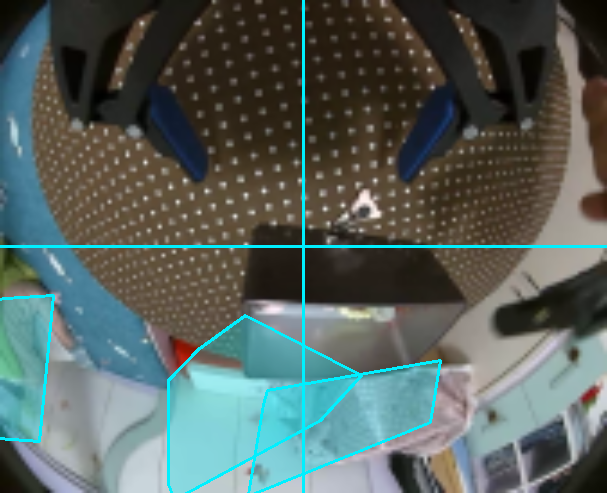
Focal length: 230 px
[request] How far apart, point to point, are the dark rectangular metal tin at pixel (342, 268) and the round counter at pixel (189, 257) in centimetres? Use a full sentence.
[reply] Measured point to point, the dark rectangular metal tin at pixel (342, 268) and the round counter at pixel (189, 257) are 11.7 centimeters apart.
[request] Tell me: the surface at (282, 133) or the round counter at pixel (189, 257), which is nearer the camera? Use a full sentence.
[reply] Between the surface at (282, 133) and the round counter at pixel (189, 257), the one that comes first in depth is the surface at (282, 133).
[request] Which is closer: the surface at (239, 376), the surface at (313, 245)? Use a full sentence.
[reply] Of the surface at (239, 376) and the surface at (313, 245), the lower depth value goes to the surface at (313, 245).
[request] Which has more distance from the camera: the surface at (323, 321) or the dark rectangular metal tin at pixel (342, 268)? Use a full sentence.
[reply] Looking at the dark rectangular metal tin at pixel (342, 268) and the surface at (323, 321), the one further back is the surface at (323, 321).
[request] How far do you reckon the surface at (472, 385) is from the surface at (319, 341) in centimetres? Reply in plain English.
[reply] Straight-line distance, the surface at (472, 385) to the surface at (319, 341): 93.3 centimeters.
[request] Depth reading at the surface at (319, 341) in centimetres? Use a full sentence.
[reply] The estimated depth of the surface at (319, 341) from the camera is 18.8 centimeters.
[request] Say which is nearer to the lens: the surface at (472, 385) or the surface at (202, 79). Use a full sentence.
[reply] Between the surface at (472, 385) and the surface at (202, 79), the one closer to the camera is the surface at (202, 79).
